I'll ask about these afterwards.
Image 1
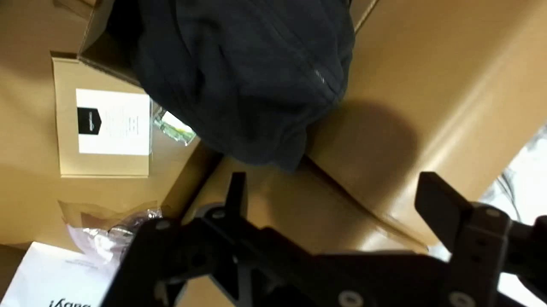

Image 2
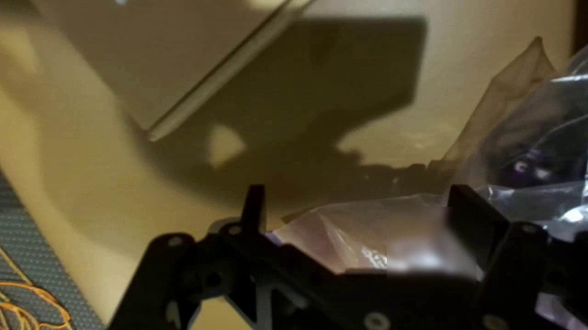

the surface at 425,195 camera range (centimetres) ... 20.8
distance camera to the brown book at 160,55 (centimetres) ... 15.6
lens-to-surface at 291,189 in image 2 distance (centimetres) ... 22.7
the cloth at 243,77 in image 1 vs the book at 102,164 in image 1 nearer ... cloth
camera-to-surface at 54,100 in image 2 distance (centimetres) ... 23.4
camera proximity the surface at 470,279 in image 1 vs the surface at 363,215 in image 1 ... surface at 470,279 in image 1
